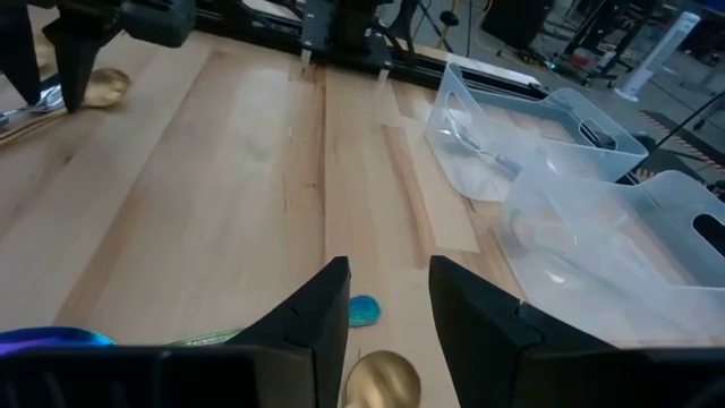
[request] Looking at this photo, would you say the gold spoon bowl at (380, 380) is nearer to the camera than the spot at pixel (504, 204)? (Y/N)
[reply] Y
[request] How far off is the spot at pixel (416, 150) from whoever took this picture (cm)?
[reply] 40.3 cm
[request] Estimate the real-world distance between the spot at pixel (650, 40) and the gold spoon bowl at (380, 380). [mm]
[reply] 5128 mm
